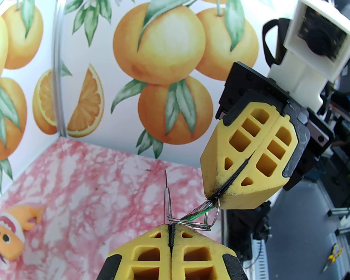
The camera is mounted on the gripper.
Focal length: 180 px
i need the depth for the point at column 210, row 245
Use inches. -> Roughly 2.6 inches from the viewpoint.
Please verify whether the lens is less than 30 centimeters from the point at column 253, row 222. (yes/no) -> no
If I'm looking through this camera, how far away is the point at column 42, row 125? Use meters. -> 0.619 meters, roughly.
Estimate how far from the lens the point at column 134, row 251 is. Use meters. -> Roughly 0.064 meters from the viewpoint.
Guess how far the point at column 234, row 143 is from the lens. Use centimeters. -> It's roughly 9.8 centimeters from the lens.
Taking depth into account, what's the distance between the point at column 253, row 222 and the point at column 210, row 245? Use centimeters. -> About 37.1 centimeters apart.
